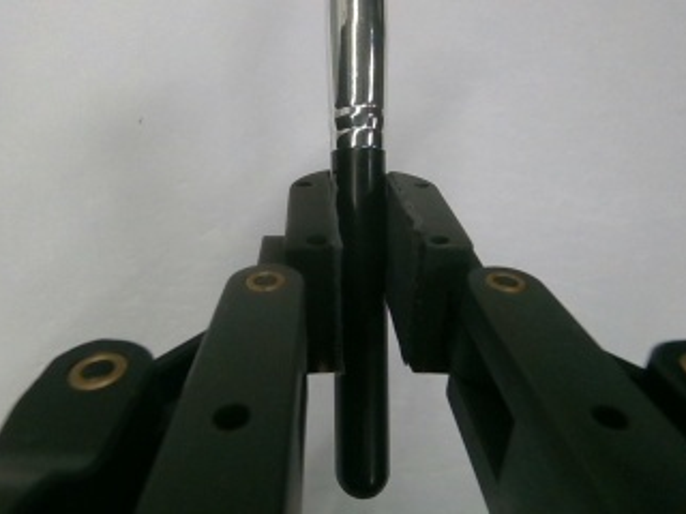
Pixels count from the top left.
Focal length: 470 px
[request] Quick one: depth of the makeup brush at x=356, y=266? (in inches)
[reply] ~3.9 inches
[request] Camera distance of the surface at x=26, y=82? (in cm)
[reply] ~18.6 centimeters
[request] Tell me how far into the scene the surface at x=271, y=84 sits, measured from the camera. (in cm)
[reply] ~19.6 centimeters
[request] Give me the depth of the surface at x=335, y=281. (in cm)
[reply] ~8.4 centimeters
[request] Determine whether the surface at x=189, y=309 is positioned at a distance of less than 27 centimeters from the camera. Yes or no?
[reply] yes
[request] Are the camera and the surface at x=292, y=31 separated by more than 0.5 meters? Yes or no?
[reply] no
